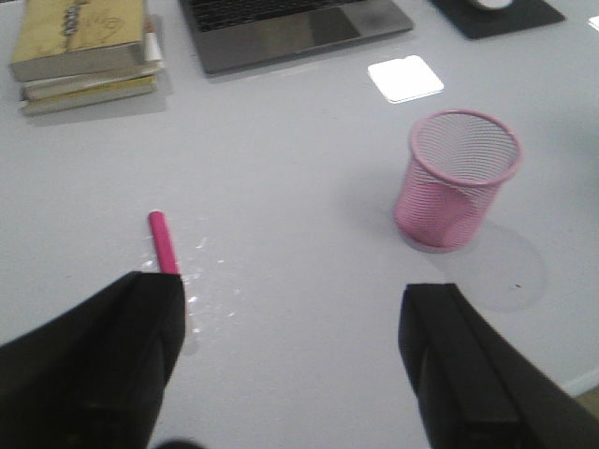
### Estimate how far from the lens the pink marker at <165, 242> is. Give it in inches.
16.4 inches.

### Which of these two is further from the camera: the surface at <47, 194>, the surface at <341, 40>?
The surface at <341, 40>.

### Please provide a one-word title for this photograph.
Workspace

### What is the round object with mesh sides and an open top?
It is a pink mesh cup of the kind used as a pen holder.

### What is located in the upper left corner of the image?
It is a small stack of books.

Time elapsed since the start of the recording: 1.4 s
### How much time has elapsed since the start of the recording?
1.4 seconds

